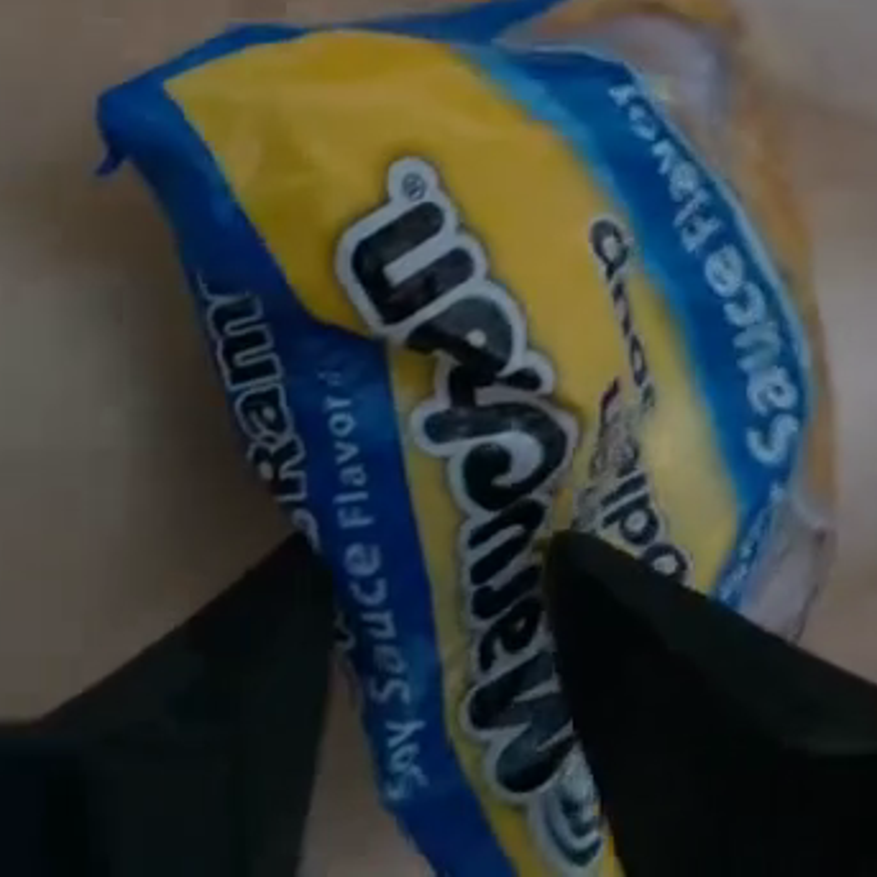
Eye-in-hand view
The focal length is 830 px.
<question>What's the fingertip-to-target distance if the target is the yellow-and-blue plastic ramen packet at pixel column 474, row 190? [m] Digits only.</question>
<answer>0.049</answer>
